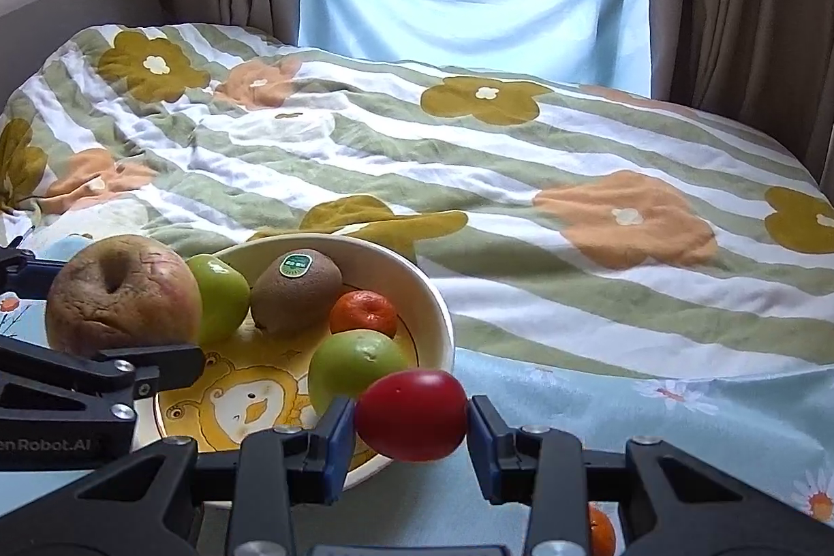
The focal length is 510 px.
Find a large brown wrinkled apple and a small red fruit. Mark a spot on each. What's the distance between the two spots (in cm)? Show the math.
Large brown wrinkled apple: pixel (122, 298), depth ≈ 17.5 cm
Small red fruit: pixel (412, 424), depth ≈ 13.2 cm
Offset across the image ≈ 11.6 cm
Depth offset = 17.5 - 13.2 = 4.3 cm
Distance = sqrt(offset across the image^2 + depth offset^2) = sqrt(11.6^2 + 4.3^2) = 12.4 cm
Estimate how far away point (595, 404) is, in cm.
27.3
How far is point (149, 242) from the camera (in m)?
0.198
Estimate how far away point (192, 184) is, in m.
0.872
